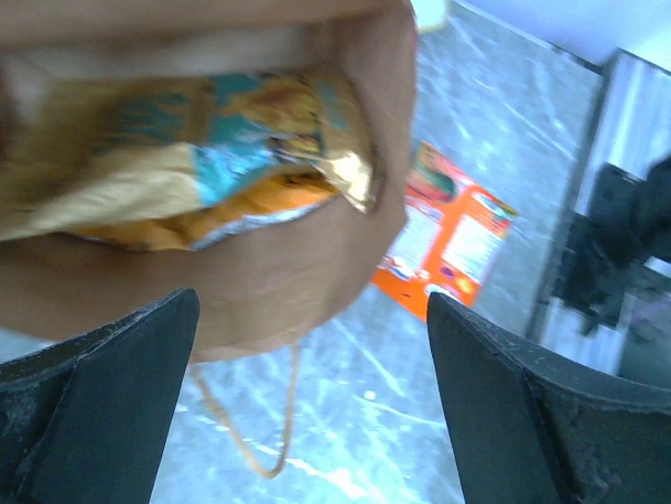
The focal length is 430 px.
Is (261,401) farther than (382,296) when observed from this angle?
No

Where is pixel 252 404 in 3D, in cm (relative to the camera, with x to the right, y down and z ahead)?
(-7.8, 14.4, 40.7)

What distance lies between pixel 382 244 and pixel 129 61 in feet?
0.910

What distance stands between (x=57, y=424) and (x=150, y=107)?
33.5 cm

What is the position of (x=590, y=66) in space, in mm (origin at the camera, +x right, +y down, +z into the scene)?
(369, -268, 623)

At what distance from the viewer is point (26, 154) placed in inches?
12.25

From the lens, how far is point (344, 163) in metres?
0.284

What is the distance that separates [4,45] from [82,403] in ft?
0.890

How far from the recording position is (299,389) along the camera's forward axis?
16.44 inches

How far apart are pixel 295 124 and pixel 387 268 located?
0.665 feet

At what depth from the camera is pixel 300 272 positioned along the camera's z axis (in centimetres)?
33.4

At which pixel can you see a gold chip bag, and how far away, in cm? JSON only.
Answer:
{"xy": [186, 170], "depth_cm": 26.6}

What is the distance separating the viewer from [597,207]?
1.714ft

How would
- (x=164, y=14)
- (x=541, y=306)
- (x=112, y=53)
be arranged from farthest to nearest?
(x=541, y=306)
(x=112, y=53)
(x=164, y=14)

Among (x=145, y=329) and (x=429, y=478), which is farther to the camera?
(x=429, y=478)

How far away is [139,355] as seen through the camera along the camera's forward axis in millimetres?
106

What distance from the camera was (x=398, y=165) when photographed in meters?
0.275

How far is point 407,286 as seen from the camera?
449 mm
